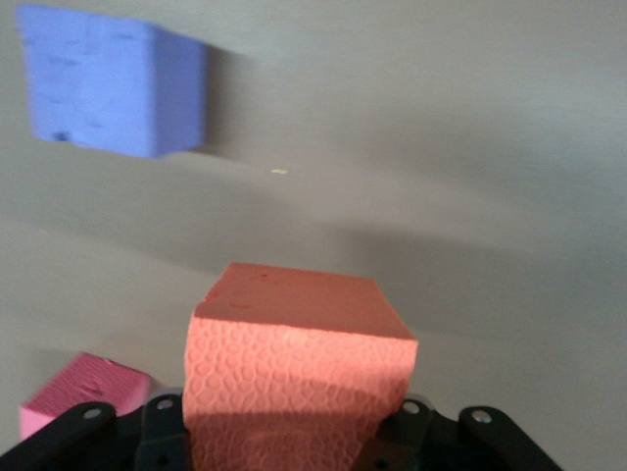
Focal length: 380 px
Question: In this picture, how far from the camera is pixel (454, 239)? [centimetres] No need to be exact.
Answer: 24

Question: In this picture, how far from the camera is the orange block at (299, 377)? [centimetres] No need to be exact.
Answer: 10

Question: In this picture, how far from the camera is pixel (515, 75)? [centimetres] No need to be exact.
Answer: 20

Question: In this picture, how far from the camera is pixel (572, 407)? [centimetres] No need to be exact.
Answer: 27

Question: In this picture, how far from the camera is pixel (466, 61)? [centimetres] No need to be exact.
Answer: 20

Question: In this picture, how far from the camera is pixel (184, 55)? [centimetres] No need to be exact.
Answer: 19

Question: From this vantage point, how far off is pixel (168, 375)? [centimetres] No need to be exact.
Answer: 31

